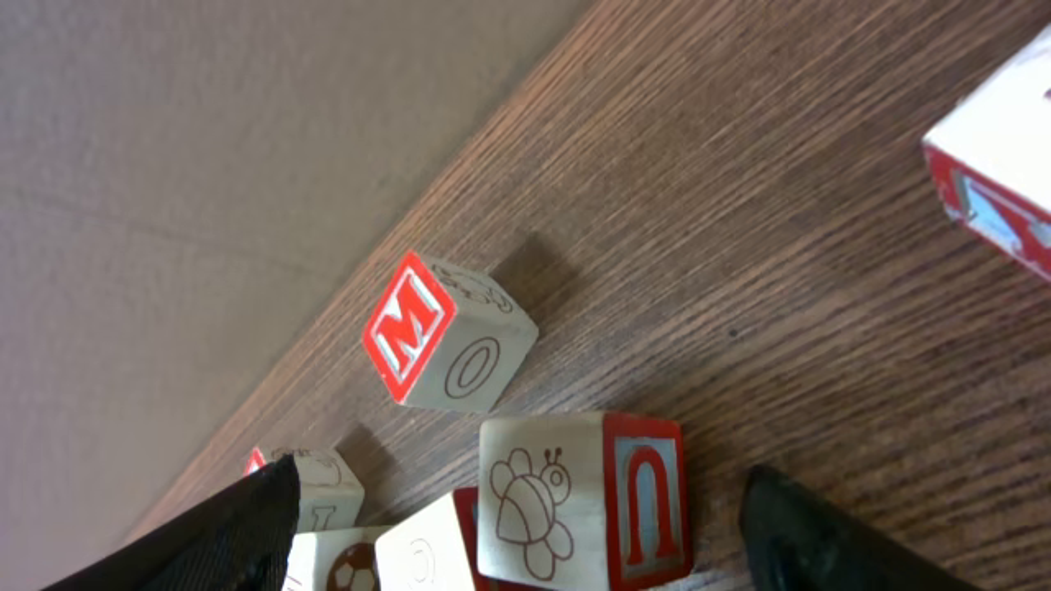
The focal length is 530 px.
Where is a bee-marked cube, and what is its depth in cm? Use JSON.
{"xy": [582, 478], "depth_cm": 9.2}
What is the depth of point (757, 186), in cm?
11.5
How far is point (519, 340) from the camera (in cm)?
14.2
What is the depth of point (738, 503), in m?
0.10
